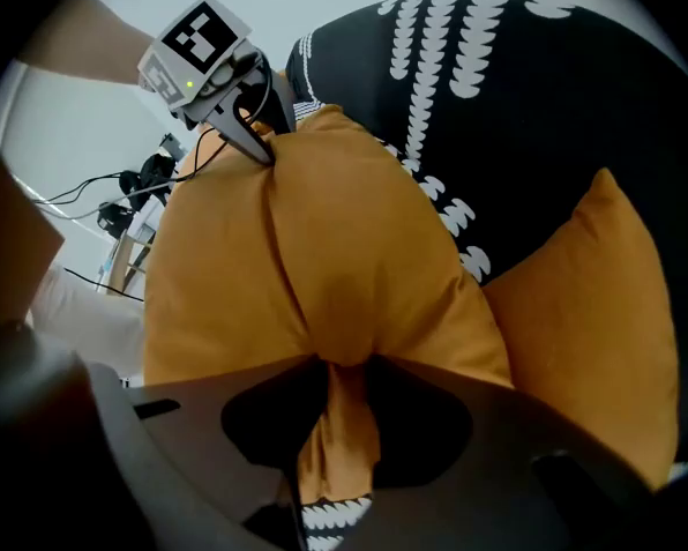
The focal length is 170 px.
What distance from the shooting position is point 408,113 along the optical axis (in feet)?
0.719

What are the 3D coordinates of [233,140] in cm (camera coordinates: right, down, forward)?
(-12.3, -14.8, 14.5)

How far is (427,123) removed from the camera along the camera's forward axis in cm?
19.8

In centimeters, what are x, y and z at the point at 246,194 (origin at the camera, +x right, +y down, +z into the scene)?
(-9.7, -8.0, 15.1)

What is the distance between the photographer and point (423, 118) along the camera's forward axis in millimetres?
200

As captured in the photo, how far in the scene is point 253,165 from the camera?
0.188 meters

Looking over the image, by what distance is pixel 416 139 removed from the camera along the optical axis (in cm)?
24.2

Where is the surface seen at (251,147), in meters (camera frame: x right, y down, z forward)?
(-0.108, -0.147, 0.160)

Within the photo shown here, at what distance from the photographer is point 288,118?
0.172m

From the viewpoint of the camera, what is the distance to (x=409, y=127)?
0.239 meters

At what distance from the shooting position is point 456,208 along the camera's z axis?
0.222m

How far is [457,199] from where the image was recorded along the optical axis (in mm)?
224
